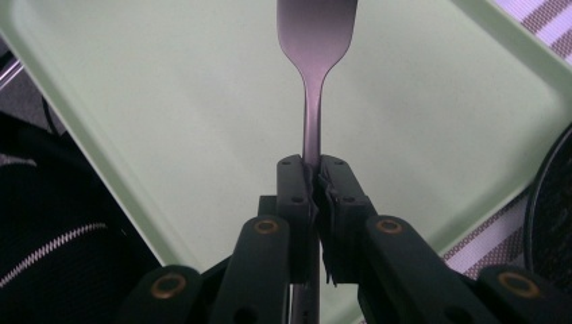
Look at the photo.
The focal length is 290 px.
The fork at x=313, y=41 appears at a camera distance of nine centimetres.
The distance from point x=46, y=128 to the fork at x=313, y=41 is twenty-six centimetres.
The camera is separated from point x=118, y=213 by twenty-three centimetres.
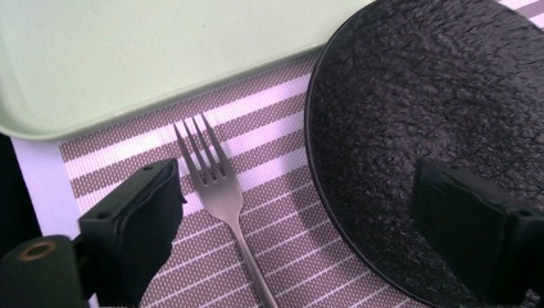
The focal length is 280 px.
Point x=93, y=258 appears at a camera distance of six centimetres.
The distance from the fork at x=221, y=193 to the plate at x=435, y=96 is sixteen centimetres.
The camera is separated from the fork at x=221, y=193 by seventeen centimetres.
